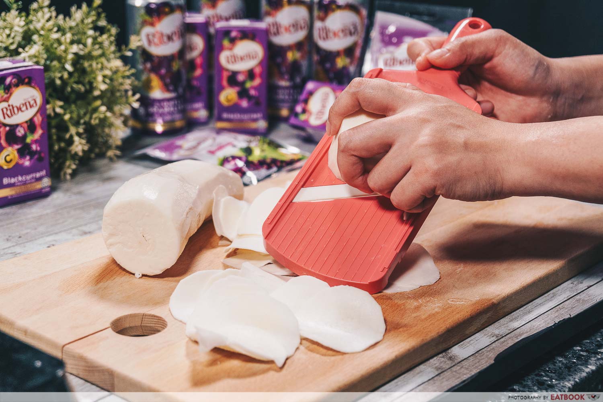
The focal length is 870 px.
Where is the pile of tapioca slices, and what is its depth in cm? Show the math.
Location: (274, 294)
Edge pixels: (187, 276), (383, 320)
Size in pixels = sqrt((383 - 187)**2 + (320 - 276)**2) = 201 px
Real size ~ 13.8 cm
Depth = focal length * real size / size in pixels = 870 * 13.8 / 201 = 59.7 cm
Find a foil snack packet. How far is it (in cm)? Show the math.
Location: (230, 152)
Edge pixels: (138, 151), (302, 160)
Size in pixels = sqrt((302 - 138)**2 + (160 - 151)**2) = 164 px
Real size ~ 17.6 cm
Depth = focal length * real size / size in pixels = 870 * 17.6 / 164 = 93.4 cm
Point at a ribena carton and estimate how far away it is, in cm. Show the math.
Location: (242, 75)
Edge pixels: (240, 20), (242, 131)
Size in pixels = sqrt((242 - 240)**2 + (131 - 20)**2) = 111 px
Real size ~ 12.7 cm
Depth = focal length * real size / size in pixels = 870 * 12.7 / 111 = 99.5 cm
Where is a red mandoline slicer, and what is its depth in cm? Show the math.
Location: (354, 220)
Edge pixels: (308, 273), (482, 20)
Size in pixels = sqrt((482 - 308)**2 + (273 - 20)**2) = 307 px
Real size ~ 23.6 cm
Depth = focal length * real size / size in pixels = 870 * 23.6 / 307 = 66.9 cm
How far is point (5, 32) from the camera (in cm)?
81.8
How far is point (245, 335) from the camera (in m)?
0.57
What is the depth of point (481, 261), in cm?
69.9
